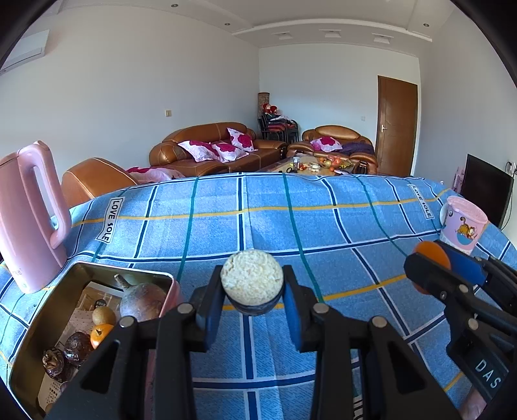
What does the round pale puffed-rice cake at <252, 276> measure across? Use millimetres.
32 millimeters
